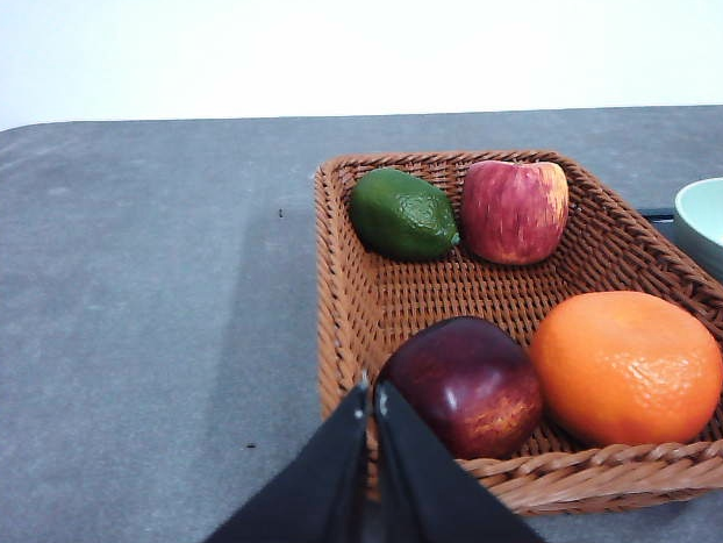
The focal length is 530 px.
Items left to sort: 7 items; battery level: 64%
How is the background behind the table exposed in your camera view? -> Very bright, almost pure white
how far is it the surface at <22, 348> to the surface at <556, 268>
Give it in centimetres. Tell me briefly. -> roughly 34.1 cm
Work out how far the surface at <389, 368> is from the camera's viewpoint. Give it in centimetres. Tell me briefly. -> 21.9 cm, roughly.
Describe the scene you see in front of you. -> A brown basket sits on a grey surface, holding a green avocado, a red and yellow apple, a dark red apple and an orange citrus fruit. Part of a pale green bowl shows at the right edge, and the background is bright white. The dark tips of your gripper are visible at the bottom.
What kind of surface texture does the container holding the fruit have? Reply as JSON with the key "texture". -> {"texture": "woven"}
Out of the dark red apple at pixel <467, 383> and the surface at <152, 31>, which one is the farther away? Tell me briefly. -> I think the surface at <152, 31>.
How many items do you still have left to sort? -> I have 7 items left to sort.
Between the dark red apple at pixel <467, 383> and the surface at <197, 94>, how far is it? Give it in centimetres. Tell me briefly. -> My estimate is 60.1 cm.
